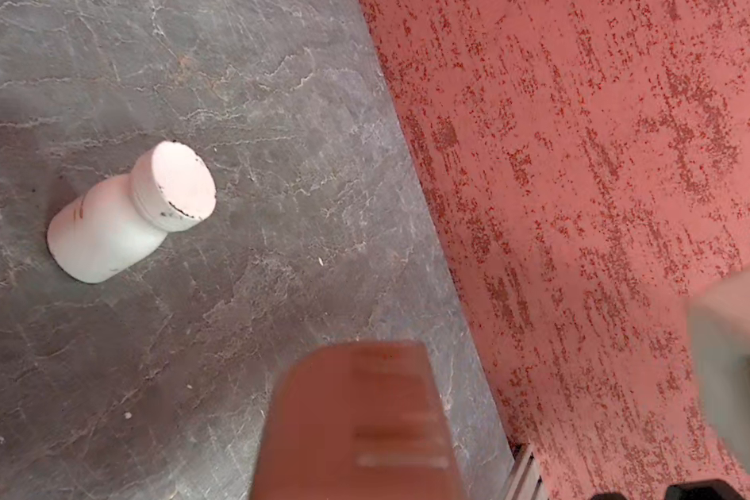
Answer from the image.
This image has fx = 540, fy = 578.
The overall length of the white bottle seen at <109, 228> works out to 8 cm.
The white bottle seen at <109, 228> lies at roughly 22 cm from the camera.
